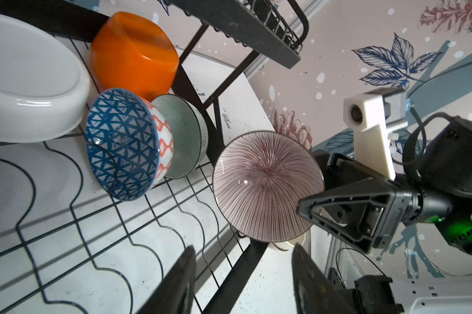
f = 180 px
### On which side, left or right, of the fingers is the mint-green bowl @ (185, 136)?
Left

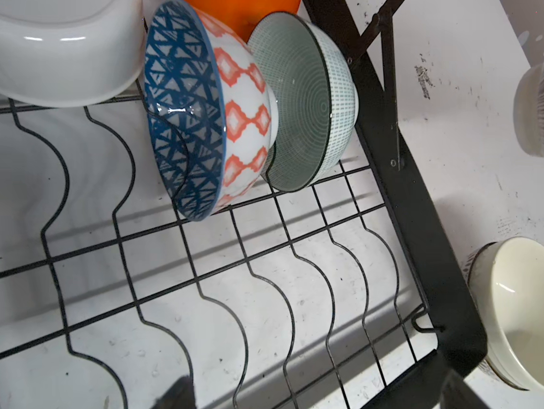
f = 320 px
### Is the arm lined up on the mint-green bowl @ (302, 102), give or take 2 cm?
No

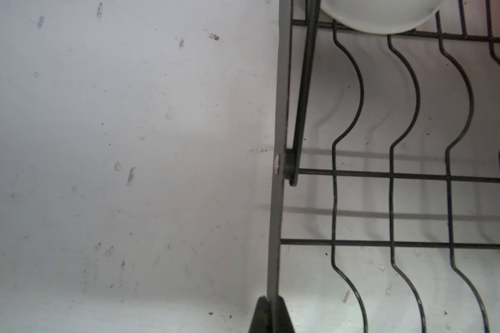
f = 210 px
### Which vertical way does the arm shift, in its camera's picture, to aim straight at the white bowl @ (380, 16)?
Up

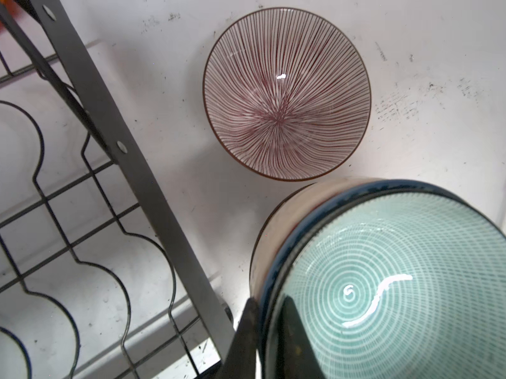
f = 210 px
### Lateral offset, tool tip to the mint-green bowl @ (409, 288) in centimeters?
8.0 cm right

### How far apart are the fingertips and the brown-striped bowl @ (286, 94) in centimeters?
15.7 cm

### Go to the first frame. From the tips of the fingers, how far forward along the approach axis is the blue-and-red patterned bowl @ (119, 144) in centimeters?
16.0 cm

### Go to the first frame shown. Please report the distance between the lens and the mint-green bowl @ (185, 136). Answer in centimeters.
25.8 cm

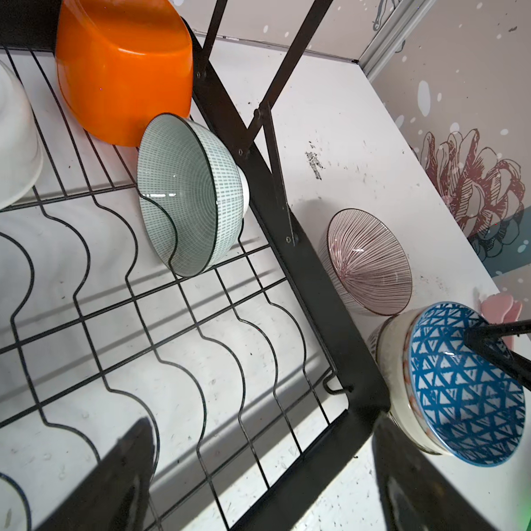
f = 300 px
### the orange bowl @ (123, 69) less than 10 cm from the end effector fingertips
No

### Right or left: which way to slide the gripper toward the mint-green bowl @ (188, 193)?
Left

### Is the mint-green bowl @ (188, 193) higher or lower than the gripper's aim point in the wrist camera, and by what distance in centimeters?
2.4 cm up

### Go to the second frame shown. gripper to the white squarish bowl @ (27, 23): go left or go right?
Left

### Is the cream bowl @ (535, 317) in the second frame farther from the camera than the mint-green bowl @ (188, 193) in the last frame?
Yes

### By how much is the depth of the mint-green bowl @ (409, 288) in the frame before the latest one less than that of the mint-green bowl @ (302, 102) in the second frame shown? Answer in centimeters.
11.7 cm

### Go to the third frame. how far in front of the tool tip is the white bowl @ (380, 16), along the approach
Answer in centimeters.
12.0 cm

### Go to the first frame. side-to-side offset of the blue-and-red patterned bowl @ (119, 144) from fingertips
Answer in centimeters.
16.3 cm left

